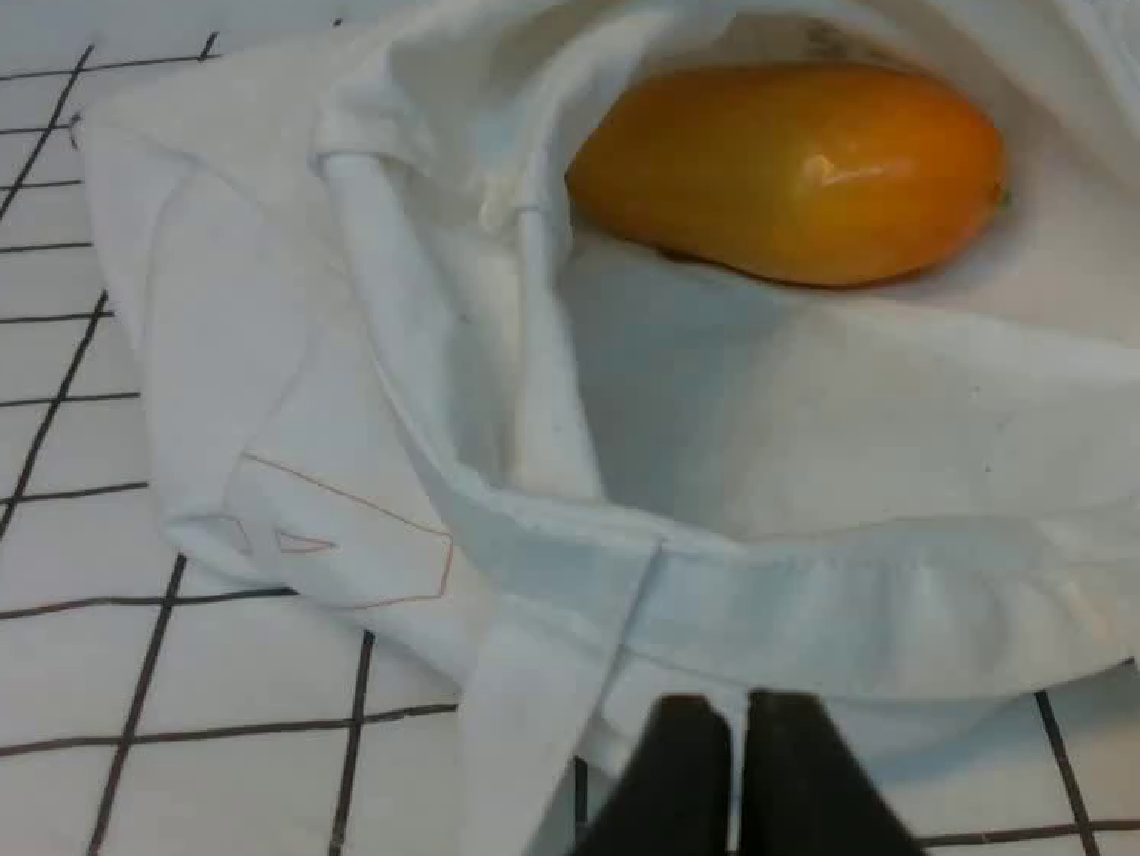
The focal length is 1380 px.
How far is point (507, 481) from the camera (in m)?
0.26
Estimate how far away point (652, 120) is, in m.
0.38
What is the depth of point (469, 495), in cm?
24.9
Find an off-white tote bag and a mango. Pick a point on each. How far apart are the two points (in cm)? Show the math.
Off-white tote bag: pixel (913, 451), depth ≈ 34.6 cm
Mango: pixel (793, 165), depth ≈ 36.7 cm
Gap in the image plane ≈ 8.1 cm
Depth gap = 36.7 - 34.6 = 2.1 cm
Distance = √(gap in the image plane² + depth gap²) = √(8.1² + 2.1²) = 8.4 cm
